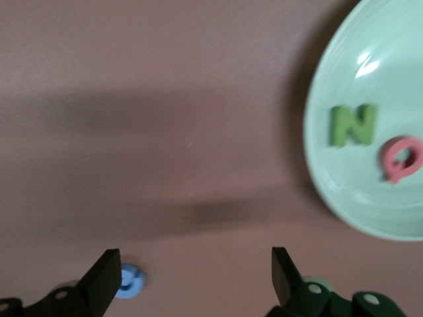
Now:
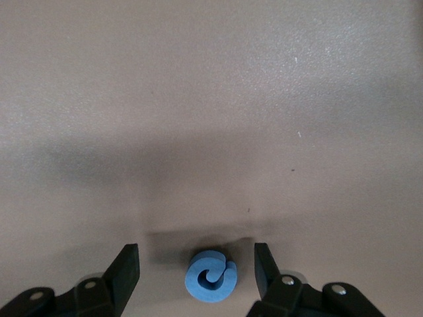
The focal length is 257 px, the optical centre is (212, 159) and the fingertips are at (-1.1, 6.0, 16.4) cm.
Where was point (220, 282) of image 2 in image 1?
[132, 286]
